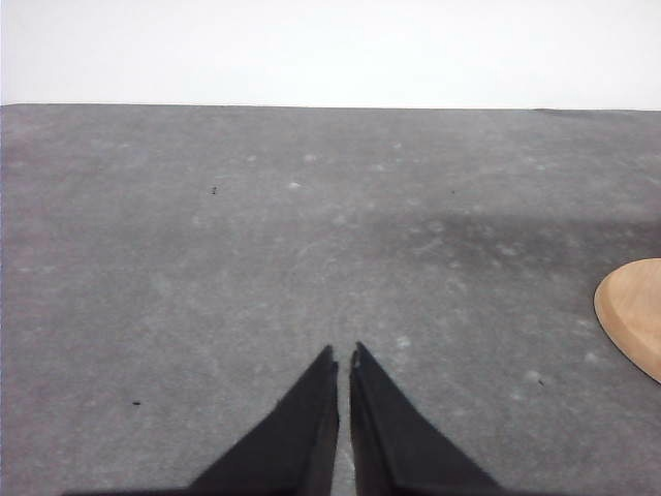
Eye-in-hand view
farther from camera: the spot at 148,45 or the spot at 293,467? the spot at 148,45
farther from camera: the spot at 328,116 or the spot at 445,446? the spot at 328,116
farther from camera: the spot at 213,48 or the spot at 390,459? the spot at 213,48
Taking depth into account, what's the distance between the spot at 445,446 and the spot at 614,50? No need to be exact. 78 cm
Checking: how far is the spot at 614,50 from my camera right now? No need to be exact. 69 cm
